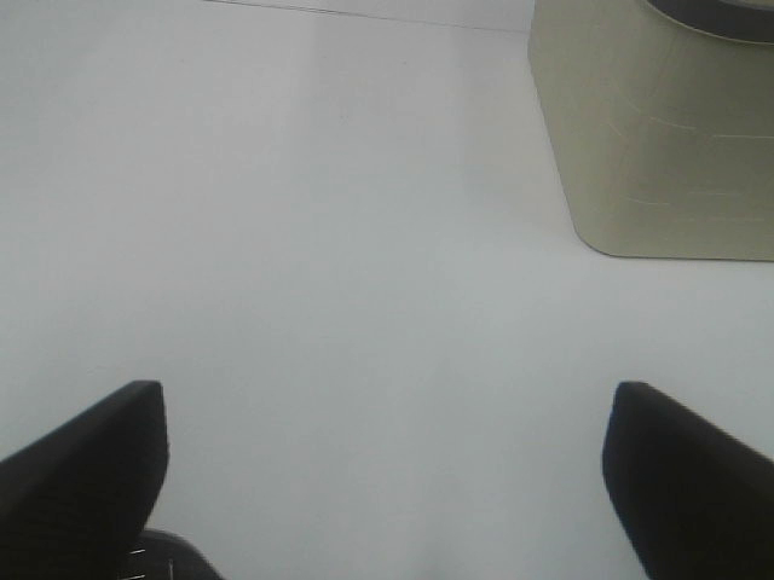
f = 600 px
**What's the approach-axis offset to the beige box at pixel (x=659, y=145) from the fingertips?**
roughly 27.8 cm

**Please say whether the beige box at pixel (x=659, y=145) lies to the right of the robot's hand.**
yes

